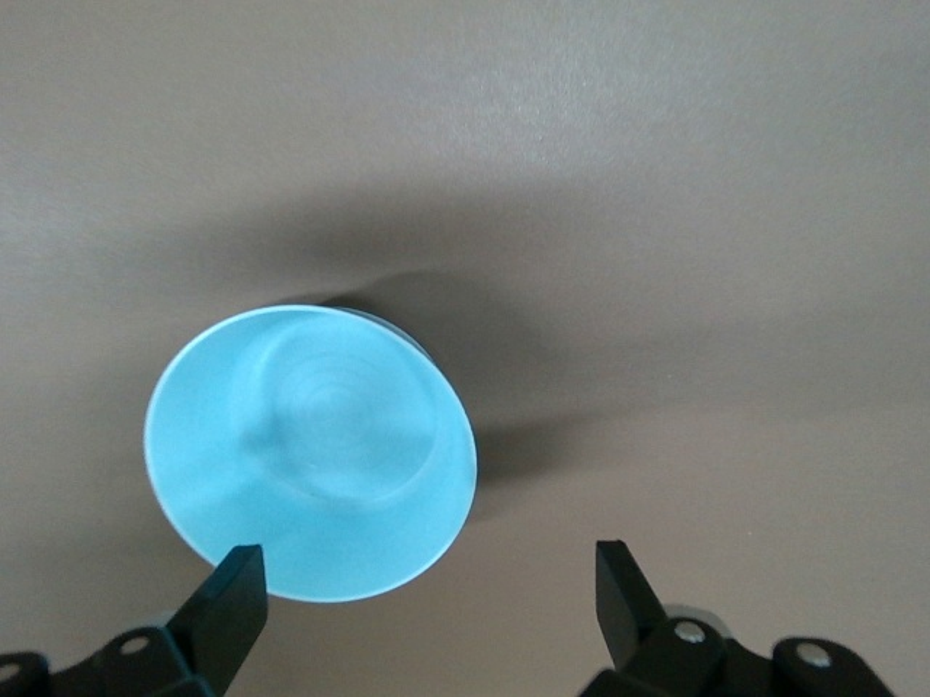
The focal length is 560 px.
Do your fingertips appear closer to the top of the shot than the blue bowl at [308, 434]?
no
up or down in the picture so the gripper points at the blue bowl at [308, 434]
up
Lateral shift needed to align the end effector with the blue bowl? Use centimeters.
left: 6.1 centimeters
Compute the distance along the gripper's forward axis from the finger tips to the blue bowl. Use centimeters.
approx. 9.4 centimeters
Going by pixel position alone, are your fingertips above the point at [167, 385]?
no
